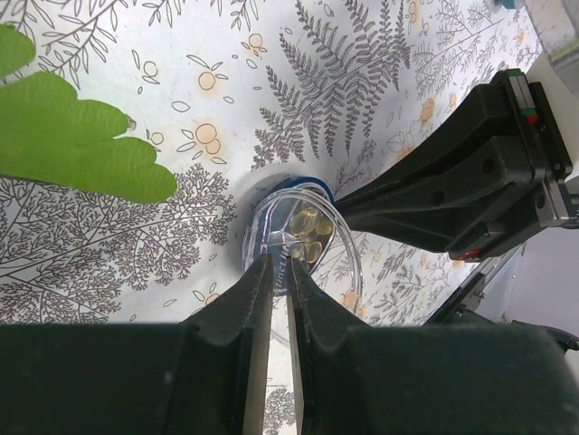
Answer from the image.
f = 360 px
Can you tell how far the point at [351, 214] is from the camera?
22.5 cm
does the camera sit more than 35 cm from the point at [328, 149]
no
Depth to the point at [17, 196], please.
12.9 cm
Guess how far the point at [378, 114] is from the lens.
25.6 cm
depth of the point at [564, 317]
68.1 cm
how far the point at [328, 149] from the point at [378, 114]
5.5 cm
